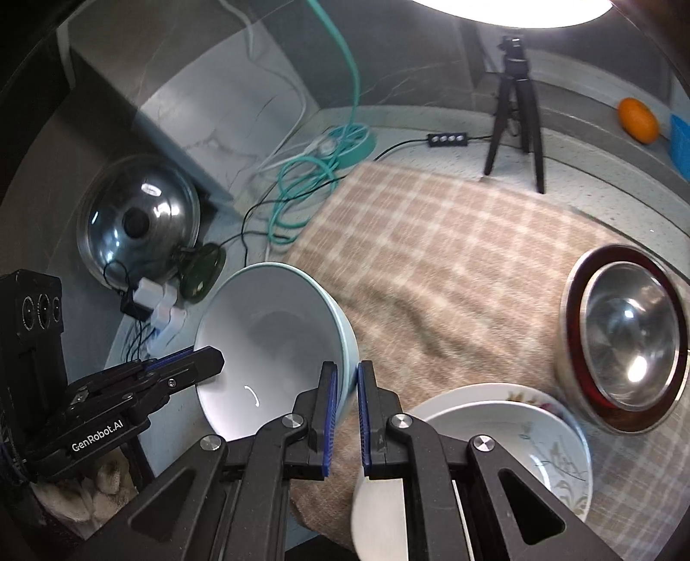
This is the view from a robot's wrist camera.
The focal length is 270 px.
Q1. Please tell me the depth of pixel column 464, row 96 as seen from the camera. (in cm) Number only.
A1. 29.9

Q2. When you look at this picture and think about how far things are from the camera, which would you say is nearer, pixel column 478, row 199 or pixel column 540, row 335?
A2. pixel column 540, row 335

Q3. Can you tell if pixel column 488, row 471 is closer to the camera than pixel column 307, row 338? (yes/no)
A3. Yes.

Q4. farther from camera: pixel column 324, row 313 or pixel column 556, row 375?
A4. pixel column 556, row 375

